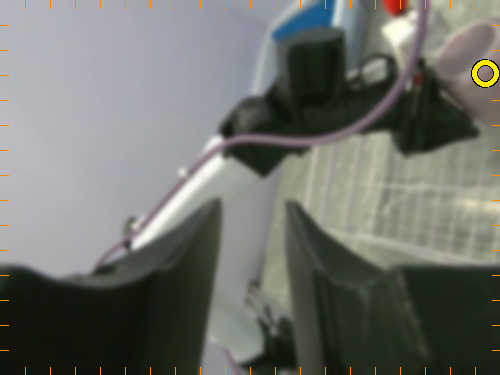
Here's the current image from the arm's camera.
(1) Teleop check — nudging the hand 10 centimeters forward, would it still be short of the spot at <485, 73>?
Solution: yes
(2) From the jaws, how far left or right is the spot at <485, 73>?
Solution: Just about 21.7 centimeters right.
